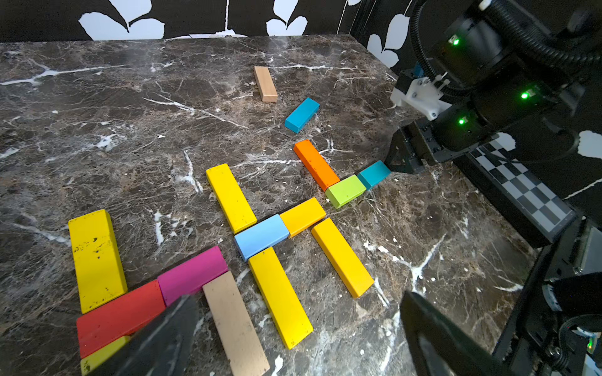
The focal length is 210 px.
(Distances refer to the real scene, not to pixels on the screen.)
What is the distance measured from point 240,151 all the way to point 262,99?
13.1 centimetres

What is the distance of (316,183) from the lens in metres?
0.333

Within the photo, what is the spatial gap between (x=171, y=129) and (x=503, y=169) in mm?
633

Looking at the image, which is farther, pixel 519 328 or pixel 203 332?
pixel 519 328

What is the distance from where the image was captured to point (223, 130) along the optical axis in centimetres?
34.3

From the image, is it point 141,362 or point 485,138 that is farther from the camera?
point 485,138

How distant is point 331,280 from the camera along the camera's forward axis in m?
0.258

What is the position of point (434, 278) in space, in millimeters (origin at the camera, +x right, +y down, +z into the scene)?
(194, 126, 295)

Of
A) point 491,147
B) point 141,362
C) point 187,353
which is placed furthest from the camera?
point 491,147

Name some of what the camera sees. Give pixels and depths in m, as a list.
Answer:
- red bar (120,315): 0.182 m

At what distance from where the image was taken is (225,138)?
1.103 ft

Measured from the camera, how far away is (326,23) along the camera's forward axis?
67.9 cm

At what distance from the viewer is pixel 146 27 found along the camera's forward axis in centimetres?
44.4

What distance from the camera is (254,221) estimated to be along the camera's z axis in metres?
0.258

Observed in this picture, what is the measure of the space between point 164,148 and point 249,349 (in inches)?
10.20

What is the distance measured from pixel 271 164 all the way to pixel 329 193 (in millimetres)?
100

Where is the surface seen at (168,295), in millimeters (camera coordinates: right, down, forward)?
(-119, 99, 198)

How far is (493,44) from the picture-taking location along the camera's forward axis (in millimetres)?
207
